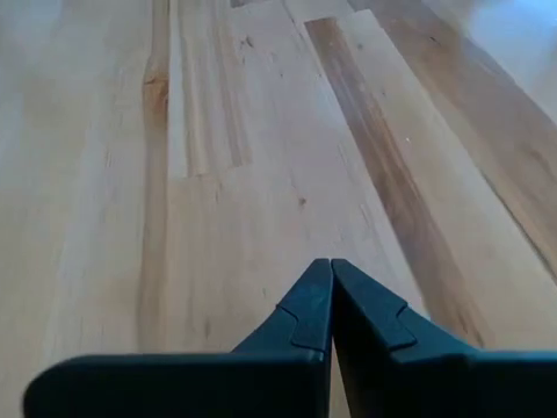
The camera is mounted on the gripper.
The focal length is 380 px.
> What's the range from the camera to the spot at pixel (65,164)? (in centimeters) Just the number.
19.3
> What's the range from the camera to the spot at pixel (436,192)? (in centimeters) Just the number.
14.9
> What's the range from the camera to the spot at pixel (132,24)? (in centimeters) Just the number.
27.5
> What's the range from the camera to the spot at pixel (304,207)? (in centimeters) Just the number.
15.5
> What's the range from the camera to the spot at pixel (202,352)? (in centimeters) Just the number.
12.6
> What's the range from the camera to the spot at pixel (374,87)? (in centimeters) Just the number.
19.4
